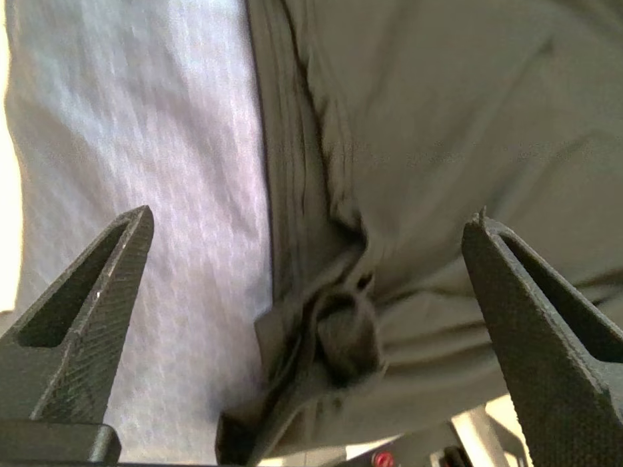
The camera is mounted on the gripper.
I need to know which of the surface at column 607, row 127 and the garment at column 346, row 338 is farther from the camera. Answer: The surface at column 607, row 127.
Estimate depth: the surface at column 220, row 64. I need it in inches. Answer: 8.1 inches.
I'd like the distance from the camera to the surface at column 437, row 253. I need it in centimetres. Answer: 24.6 centimetres.
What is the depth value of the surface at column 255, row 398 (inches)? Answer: 8.5 inches.
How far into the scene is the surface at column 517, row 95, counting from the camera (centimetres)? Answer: 29.0 centimetres.
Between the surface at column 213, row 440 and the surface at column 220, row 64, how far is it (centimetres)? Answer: 18.6 centimetres.
